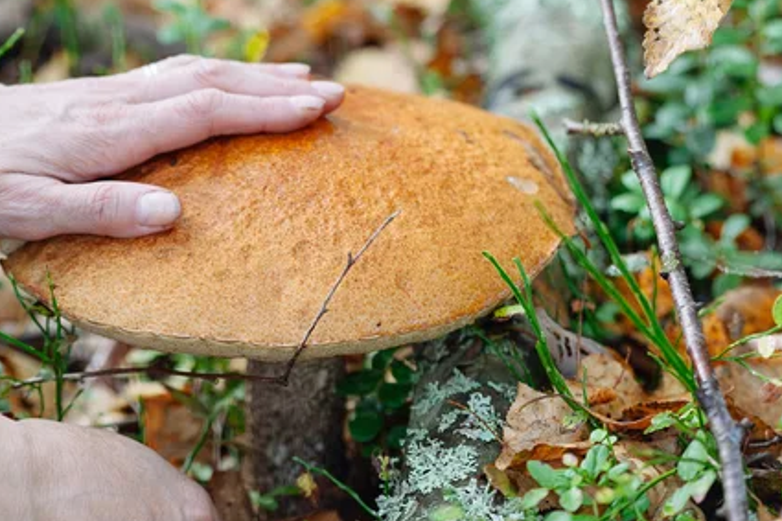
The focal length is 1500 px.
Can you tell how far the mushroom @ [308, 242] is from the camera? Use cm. 53.0 centimetres.
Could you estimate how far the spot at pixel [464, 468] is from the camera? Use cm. 55.0 centimetres.
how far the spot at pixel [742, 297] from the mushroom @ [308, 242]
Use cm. 26.9 centimetres.
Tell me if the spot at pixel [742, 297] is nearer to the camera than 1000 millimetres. Yes.
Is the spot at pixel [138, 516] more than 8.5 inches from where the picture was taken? Yes.
